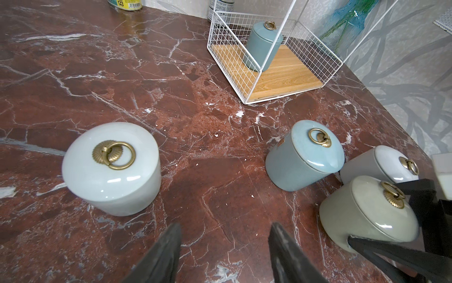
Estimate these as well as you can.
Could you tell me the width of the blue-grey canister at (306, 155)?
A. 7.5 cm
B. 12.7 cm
A
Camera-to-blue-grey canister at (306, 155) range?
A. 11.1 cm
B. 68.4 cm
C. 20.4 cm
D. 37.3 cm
C
